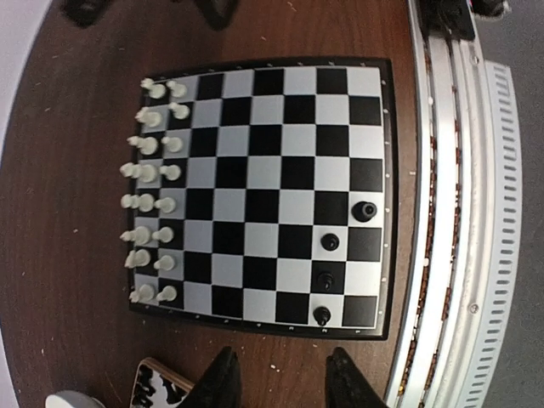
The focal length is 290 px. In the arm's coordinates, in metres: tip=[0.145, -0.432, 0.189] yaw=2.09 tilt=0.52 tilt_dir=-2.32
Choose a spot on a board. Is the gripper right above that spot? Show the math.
Board: pixel (290, 139)
Spot straight below the gripper: (313, 282)
Gap right in the picture ≈ -0.021 m
Gap up in the picture ≈ 0.133 m
Picture right, in the arm's axes = (cos(yaw), sin(yaw)) = (cos(2.09), sin(2.09)) = (-0.496, 0.868)
Picture up, in the arm's axes = (-sin(yaw), cos(yaw)) = (-0.868, -0.496)
Move = gap right × picture right + gap up × picture up = -0.021 × (-0.496, 0.868) + 0.133 × (-0.868, -0.496) = (-0.105, -0.084) m
Goal = tip + move = (0.145, -0.432) + (-0.105, -0.084) = (0.040, -0.516) m
Length of the move = √((-0.105)² + (-0.084)²) = 0.134 m
Lined up (within 0.02 m)? 0.134 ≥ 0.02, so no
